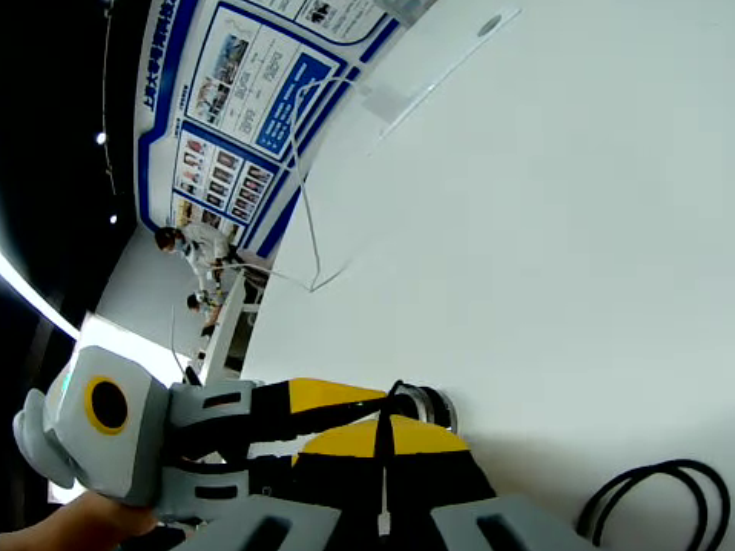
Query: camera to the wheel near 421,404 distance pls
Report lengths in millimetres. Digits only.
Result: 131
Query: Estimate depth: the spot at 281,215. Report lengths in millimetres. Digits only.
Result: 3310
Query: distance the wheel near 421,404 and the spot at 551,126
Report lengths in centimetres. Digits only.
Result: 16.2
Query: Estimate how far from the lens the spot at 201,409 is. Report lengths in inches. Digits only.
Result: 5.9
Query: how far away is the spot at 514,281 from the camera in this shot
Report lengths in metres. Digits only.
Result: 0.137
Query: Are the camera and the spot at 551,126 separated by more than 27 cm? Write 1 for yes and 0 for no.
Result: 0
